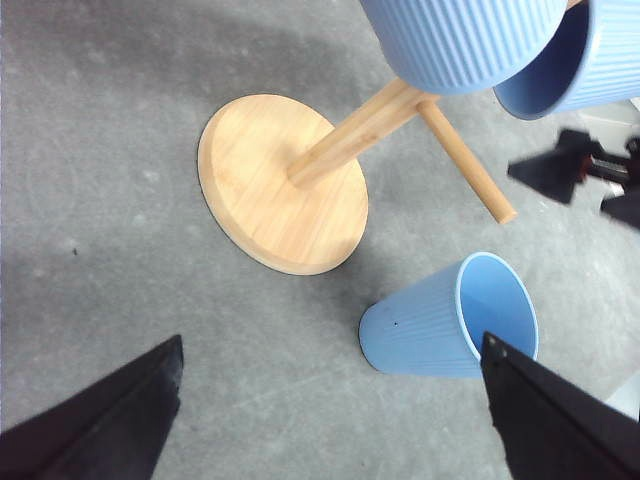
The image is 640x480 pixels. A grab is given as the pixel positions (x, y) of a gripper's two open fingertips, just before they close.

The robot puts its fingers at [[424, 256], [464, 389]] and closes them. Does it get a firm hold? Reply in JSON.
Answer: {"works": false, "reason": "blocked"}

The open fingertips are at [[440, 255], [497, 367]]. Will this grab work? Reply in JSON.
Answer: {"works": true}

